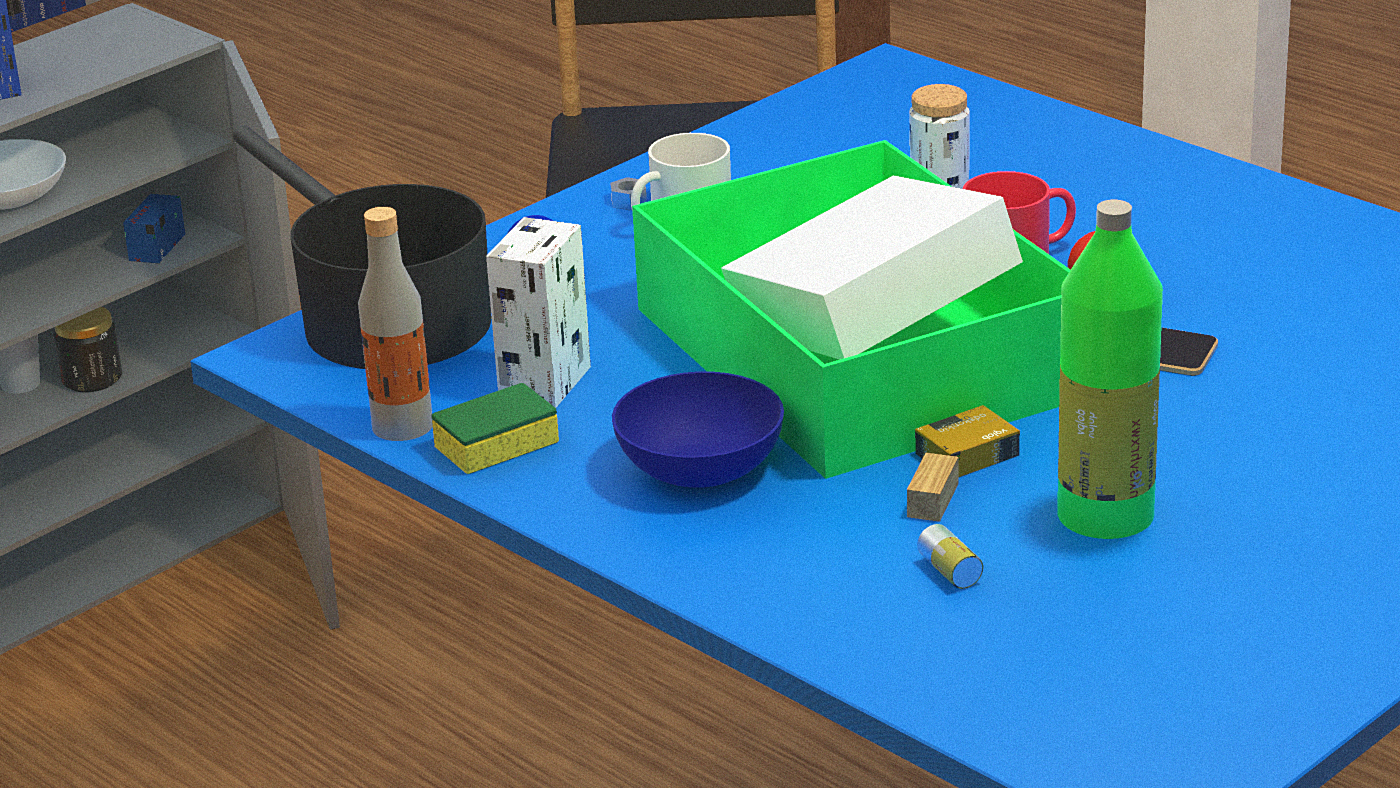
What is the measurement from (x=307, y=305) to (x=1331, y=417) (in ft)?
3.373

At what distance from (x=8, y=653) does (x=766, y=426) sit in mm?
1624

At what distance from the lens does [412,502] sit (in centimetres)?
436.2

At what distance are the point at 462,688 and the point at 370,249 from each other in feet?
4.092

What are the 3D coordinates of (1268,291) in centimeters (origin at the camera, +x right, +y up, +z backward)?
(58.9, 10.6, -308.5)

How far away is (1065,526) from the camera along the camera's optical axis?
106.54 inches

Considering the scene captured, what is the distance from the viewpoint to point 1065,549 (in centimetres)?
267.3

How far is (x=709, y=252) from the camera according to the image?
311.6 cm

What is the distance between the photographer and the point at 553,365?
2.913 m

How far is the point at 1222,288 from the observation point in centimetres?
309.5

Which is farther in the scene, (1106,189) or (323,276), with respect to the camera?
(1106,189)

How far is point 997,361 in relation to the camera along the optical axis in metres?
2.834

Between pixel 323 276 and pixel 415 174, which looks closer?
pixel 323 276

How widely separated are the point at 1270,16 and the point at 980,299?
1.324 m

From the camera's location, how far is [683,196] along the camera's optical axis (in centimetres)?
307.0

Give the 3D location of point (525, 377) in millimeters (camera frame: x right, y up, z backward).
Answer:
(-172, 16, -2930)

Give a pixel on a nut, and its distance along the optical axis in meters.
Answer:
(625,193), 3.308 meters

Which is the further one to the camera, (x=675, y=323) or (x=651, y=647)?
(x=651, y=647)
